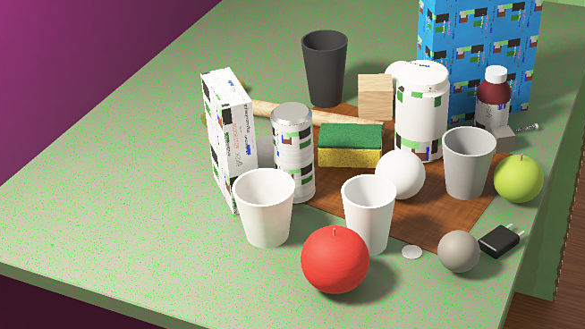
**Question:** Depth-wise, point column 384, row 123 or the charger at column 499, row 240: which comes first? Return JSON.
**Answer:** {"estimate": "charger at column 499, row 240"}

**Question:** Find the distance between the cup at column 466, row 167 and the camera. [mm] Return JSON.
**Answer:** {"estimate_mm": 1050}

**Question:** Let me know the depth of the box at column 229, row 130. [mm] Return JSON.
**Answer:** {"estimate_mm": 1012}

**Question:** I'd like the distance from the camera to point column 265, row 227. [mm] Return JSON.
**Answer:** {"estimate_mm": 1007}

**Question:** Which of point column 437, row 135 and point column 251, row 328 is the camera farther from? Return JSON.
**Answer:** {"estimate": "point column 437, row 135"}

**Question:** Which is the closer of the two, point column 317, row 271 or point column 307, row 217? Return JSON.
**Answer:** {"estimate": "point column 317, row 271"}

**Question:** Estimate the distance between the camera and point column 463, row 167. [mm] Return JSON.
**Answer:** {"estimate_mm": 1051}

**Question:** Point column 463, row 167 is how far from point column 317, row 271, in mm? Return JSON.
**Answer:** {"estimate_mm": 259}

